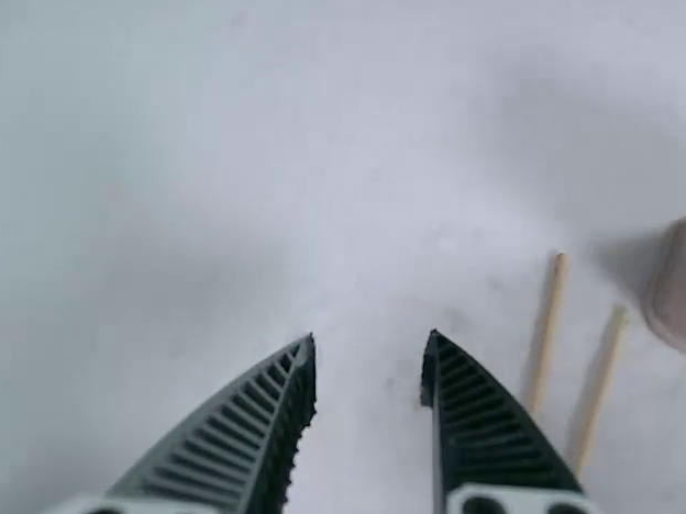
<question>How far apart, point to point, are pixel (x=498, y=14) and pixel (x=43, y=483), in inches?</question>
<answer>13.6</answer>
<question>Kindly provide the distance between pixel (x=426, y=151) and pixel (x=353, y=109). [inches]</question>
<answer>1.9</answer>
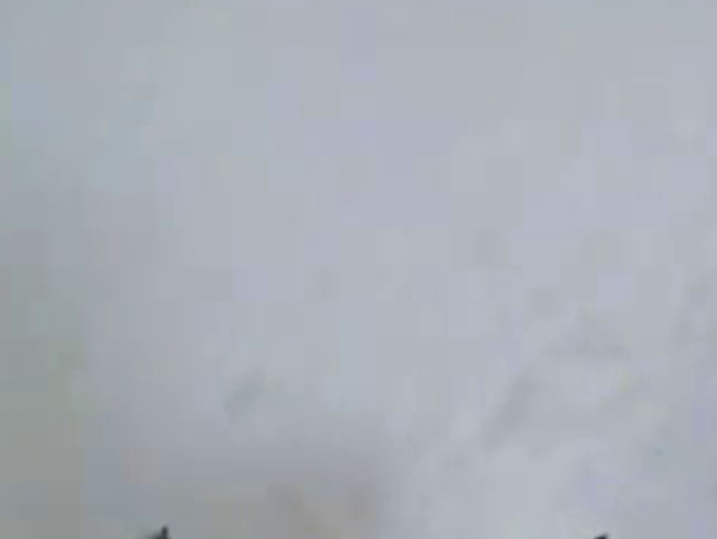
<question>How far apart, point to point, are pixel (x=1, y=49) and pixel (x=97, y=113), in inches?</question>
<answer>1.5</answer>
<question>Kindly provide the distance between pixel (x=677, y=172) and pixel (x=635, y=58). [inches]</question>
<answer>1.3</answer>
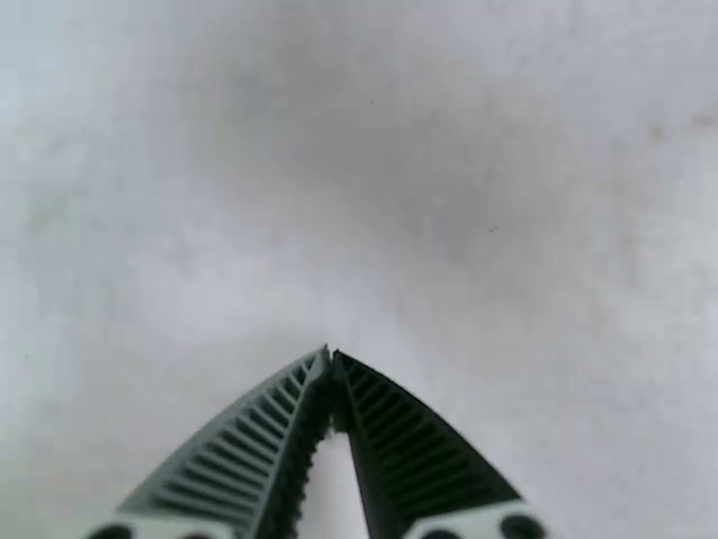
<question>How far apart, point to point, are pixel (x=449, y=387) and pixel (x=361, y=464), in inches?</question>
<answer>1.8</answer>
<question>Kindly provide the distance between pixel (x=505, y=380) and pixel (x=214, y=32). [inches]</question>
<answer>5.4</answer>
